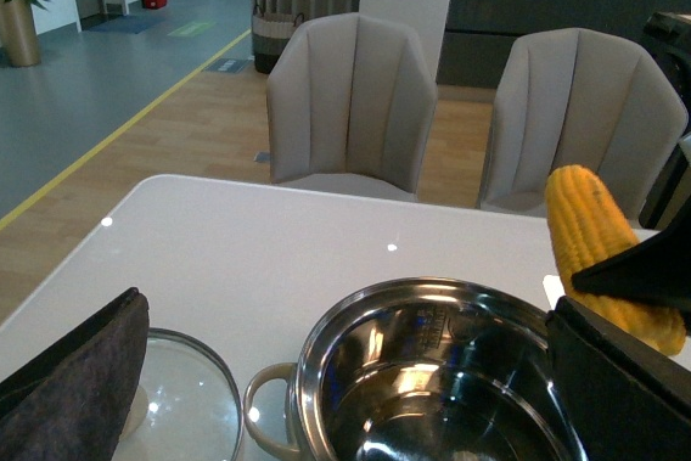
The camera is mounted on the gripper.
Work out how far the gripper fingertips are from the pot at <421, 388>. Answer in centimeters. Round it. 37 centimeters
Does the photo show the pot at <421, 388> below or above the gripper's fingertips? below
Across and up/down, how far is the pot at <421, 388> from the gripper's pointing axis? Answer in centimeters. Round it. 10 centimeters to the right, 29 centimeters down
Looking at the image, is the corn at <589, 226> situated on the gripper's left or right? right
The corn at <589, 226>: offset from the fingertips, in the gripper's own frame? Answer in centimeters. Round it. 14 centimeters to the right, 6 centimeters down, 13 centimeters forward
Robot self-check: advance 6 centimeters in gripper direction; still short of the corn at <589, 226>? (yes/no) yes
